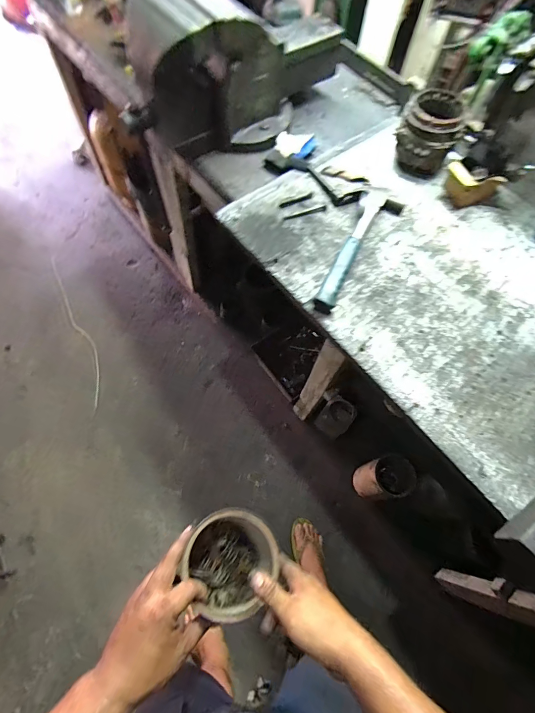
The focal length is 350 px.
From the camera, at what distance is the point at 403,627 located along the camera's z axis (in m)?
1.200

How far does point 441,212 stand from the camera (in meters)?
0.771

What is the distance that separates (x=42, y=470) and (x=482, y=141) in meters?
1.677

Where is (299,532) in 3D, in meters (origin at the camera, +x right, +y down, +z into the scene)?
(0.114, 0.625, 1.240)

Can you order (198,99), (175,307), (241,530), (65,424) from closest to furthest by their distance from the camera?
1. (241,530)
2. (198,99)
3. (65,424)
4. (175,307)

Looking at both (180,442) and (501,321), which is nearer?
(501,321)

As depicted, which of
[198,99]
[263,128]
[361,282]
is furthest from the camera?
[263,128]

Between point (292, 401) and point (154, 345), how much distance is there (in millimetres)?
683

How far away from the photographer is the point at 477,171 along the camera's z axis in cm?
71.2

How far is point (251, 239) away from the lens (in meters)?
0.727

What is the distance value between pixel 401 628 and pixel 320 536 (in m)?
0.395

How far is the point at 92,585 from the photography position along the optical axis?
1191 mm

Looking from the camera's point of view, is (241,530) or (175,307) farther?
(175,307)

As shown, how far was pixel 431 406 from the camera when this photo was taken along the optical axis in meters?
0.587

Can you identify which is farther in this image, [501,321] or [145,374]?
[145,374]

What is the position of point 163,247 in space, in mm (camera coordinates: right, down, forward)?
(-472, -497, 1585)

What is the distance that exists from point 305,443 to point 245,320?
0.577 metres

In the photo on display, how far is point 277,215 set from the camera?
0.754 meters

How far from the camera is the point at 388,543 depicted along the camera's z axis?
126.8cm

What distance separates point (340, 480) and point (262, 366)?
546mm

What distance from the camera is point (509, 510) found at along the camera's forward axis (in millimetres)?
524

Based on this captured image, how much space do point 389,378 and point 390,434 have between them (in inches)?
28.80

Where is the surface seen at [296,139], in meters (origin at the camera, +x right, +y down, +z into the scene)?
(0.071, -0.523, 0.841)
